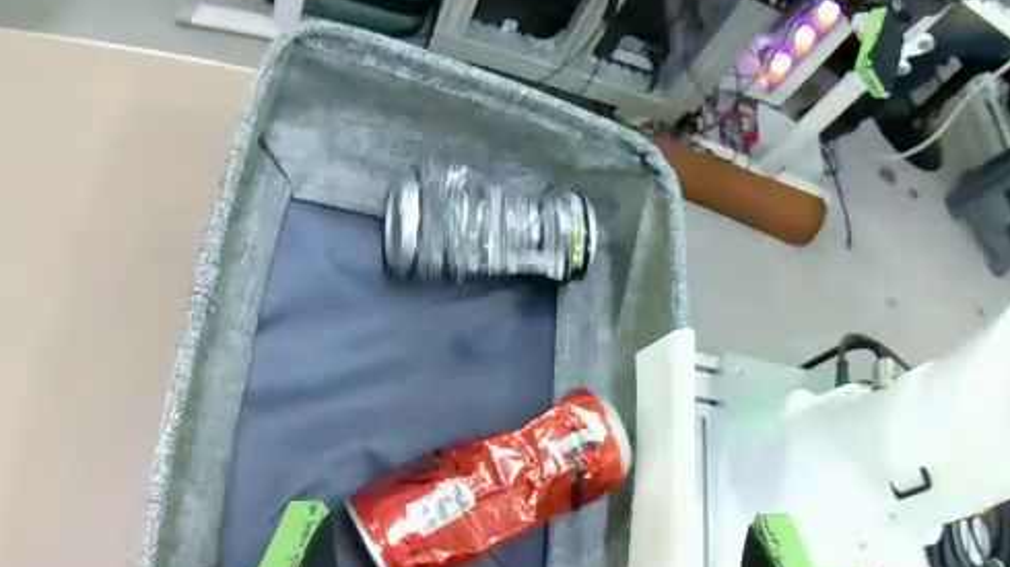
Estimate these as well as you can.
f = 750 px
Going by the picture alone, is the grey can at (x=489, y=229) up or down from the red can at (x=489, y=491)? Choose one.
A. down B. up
B
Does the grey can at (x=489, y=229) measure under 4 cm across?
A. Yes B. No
B
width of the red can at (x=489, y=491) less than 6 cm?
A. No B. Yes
B
